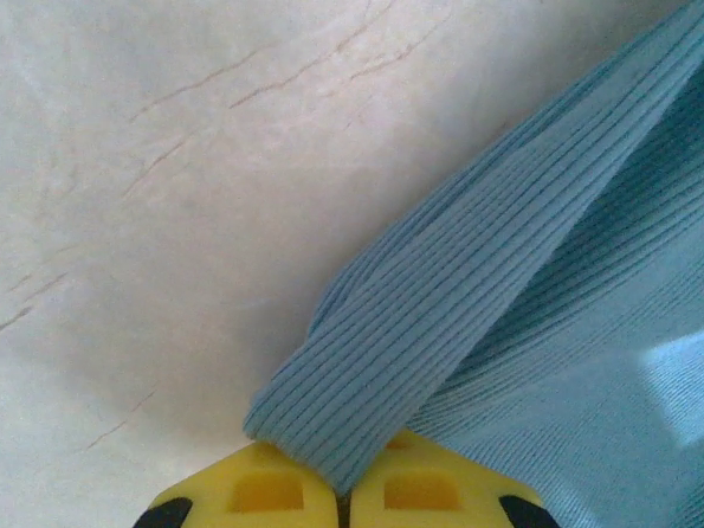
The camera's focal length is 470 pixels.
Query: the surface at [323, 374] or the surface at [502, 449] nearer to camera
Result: the surface at [323, 374]
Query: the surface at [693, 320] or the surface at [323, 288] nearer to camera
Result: the surface at [323, 288]
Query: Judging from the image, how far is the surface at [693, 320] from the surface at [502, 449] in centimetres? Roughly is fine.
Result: 5 centimeters
